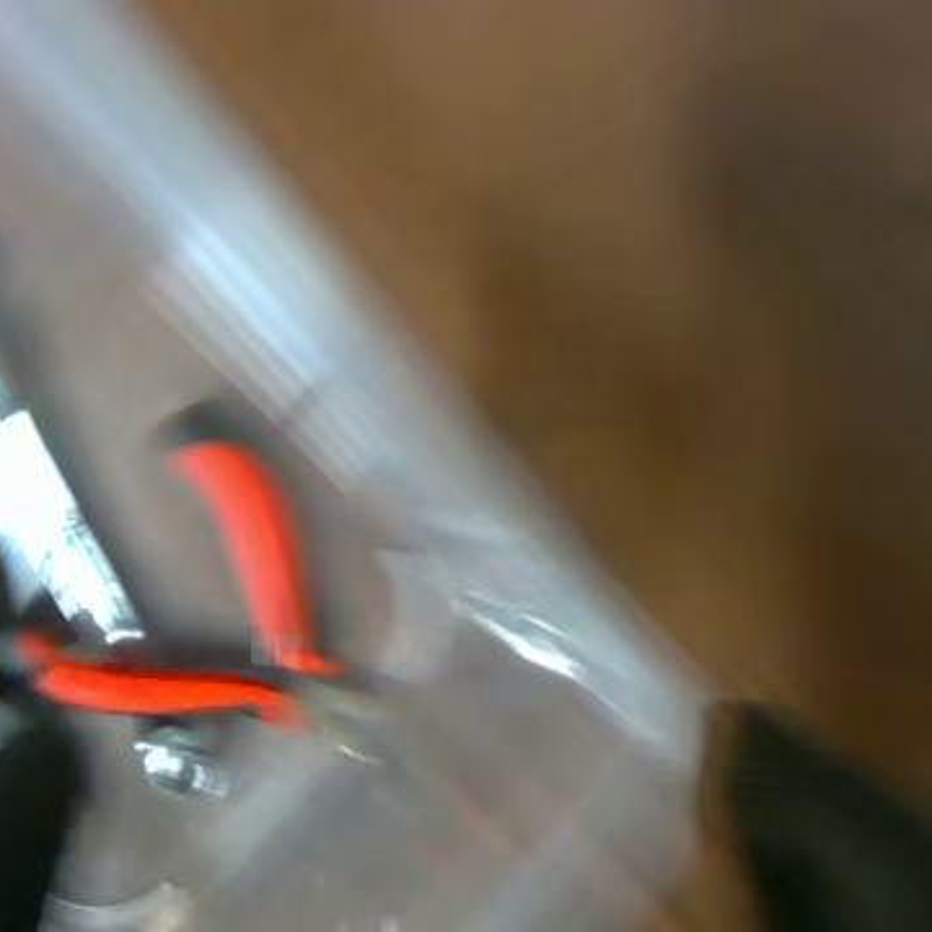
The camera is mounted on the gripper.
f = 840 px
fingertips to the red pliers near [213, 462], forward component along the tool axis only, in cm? 14.9
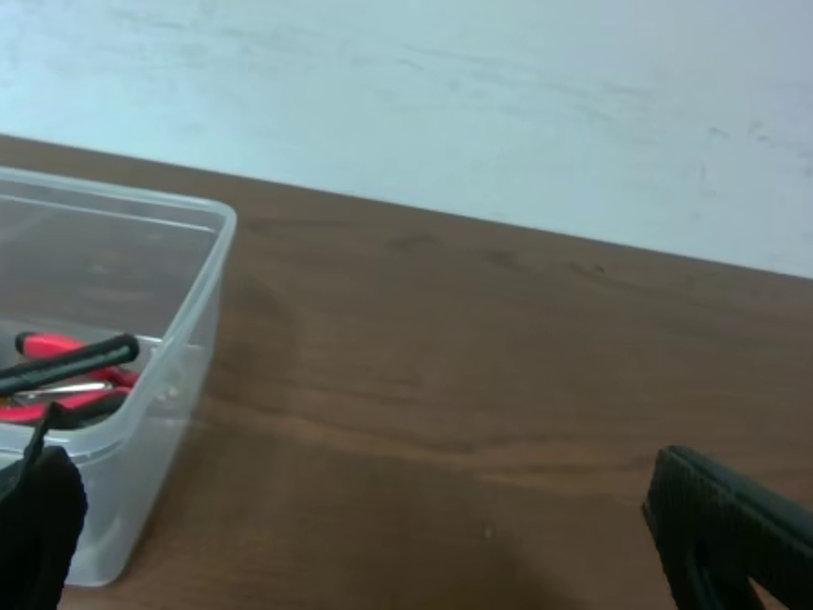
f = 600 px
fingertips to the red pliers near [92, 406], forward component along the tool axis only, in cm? 17.0
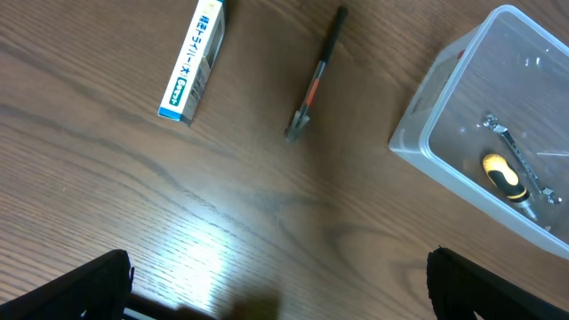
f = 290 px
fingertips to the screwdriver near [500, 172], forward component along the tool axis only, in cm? 26.6
